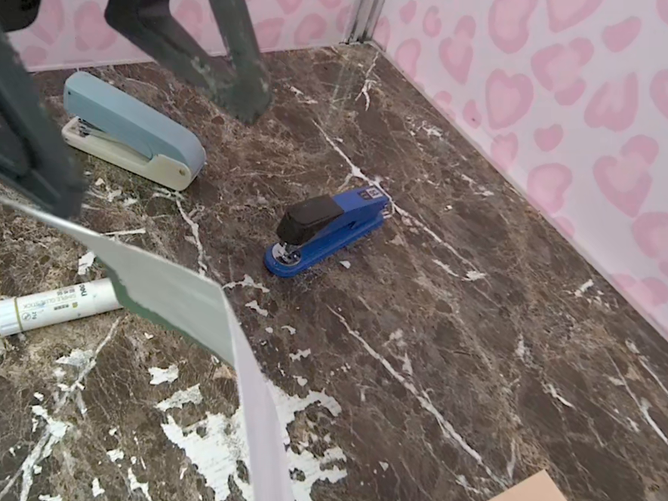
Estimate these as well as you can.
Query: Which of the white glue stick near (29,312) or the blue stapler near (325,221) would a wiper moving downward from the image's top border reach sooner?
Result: the blue stapler
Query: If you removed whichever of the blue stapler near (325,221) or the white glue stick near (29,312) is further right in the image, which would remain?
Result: the white glue stick
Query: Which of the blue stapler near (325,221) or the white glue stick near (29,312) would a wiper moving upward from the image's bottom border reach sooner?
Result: the white glue stick
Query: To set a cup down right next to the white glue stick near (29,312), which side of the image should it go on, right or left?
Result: left
